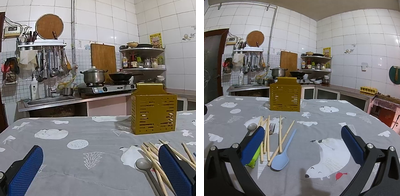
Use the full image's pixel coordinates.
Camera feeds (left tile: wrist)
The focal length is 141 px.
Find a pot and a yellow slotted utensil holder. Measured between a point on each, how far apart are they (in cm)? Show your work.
Pot: at (94, 76), depth ≈ 153.1 cm
Yellow slotted utensil holder: at (153, 112), depth ≈ 43.6 cm
Gap across the image ≈ 42.9 cm
Depth gap = 153.1 - 43.6 = 109.5 cm
Total distance = sqrt(gap across the image^2 + depth gap^2) = sqrt(42.9^2 + 109.5^2) = 117.6 cm
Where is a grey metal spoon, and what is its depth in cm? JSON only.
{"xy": [154, 187], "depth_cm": 20.4}
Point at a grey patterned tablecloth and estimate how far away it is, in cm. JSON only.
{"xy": [77, 167], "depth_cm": 28.3}
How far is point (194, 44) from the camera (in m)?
1.55
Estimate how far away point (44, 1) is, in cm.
137.2
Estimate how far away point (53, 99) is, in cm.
141.4
